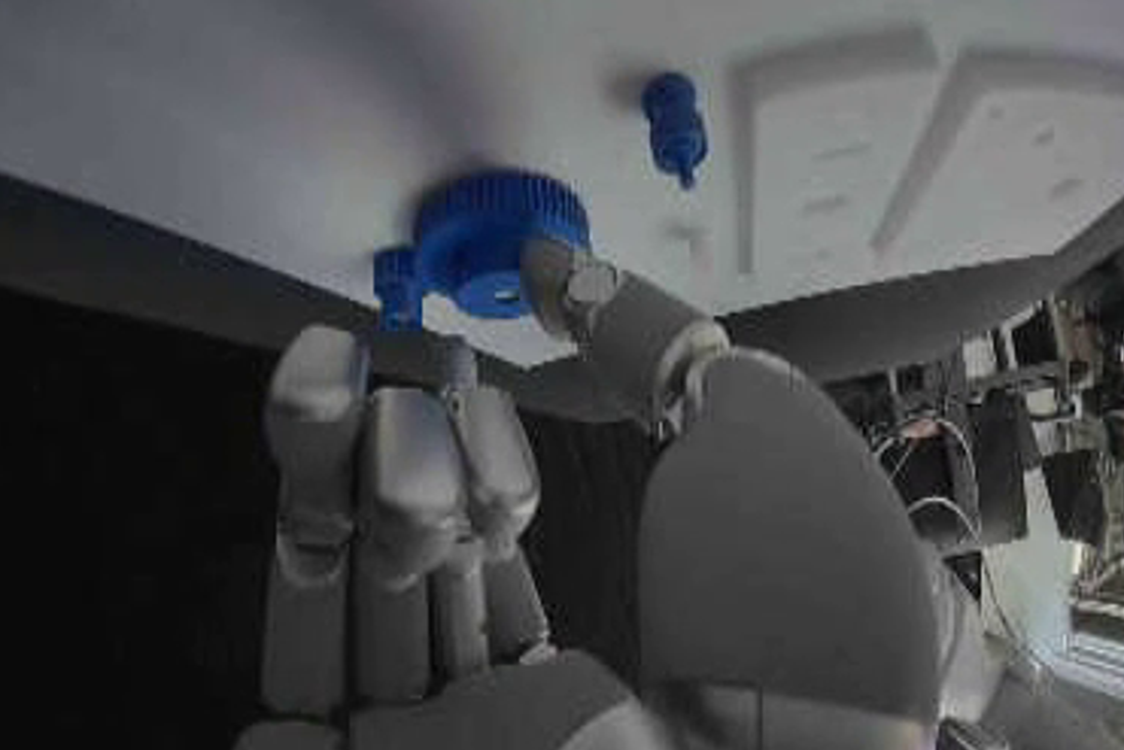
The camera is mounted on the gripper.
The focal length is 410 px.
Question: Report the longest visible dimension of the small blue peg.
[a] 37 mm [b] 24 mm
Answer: [b] 24 mm

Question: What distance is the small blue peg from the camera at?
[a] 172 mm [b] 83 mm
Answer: [b] 83 mm

